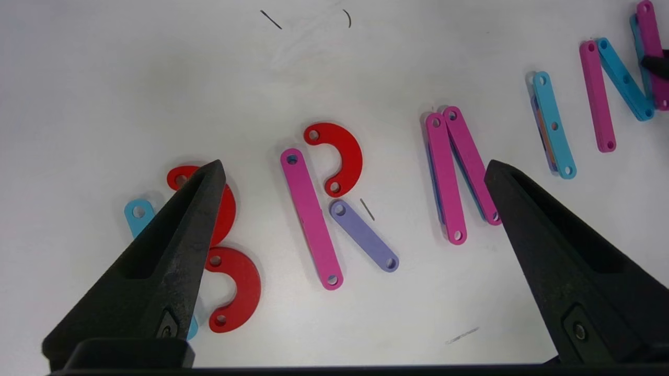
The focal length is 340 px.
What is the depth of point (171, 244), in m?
0.083
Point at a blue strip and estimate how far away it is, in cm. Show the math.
Position in the image: (546, 103)
Edges: (538, 73), (569, 178)
Span in the image = √((569 − 538)² + (178 − 73)²) = 109 px
True span ≈ 11.9 cm
Distance from the camera = focal length × true span / span in the image = 340 × 11.9 / 109 = 37.1 cm
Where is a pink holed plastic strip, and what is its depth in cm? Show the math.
Position in the image: (303, 194)
Edges: (288, 149), (335, 288)
Span in the image = √((335 − 288)² + (288 − 149)²) = 147 px
True span ≈ 13.2 cm
Distance from the camera = focal length × true span / span in the image = 340 × 13.2 / 147 = 30.5 cm
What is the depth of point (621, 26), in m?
0.395
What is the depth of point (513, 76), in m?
0.358
